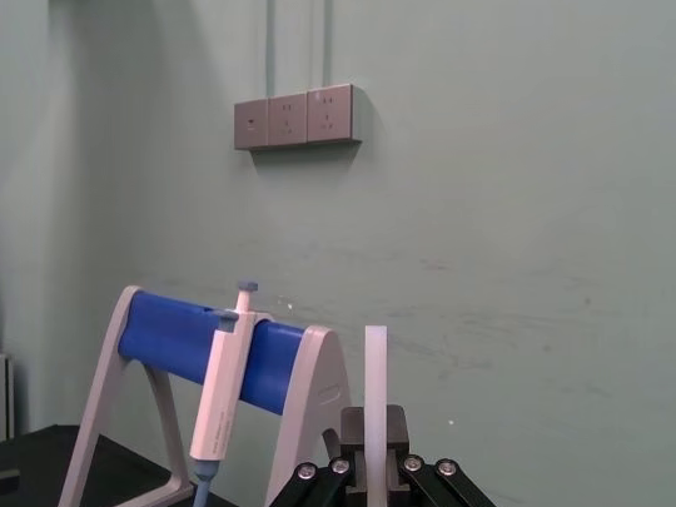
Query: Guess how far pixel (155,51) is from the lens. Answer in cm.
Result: 110.0 cm
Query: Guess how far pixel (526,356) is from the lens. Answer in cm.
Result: 67.3 cm
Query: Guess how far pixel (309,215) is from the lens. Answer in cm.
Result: 87.2 cm
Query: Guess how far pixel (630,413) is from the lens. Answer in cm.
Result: 60.5 cm
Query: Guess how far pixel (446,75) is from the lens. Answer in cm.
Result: 71.7 cm
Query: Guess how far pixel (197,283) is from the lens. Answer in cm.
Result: 105.2 cm
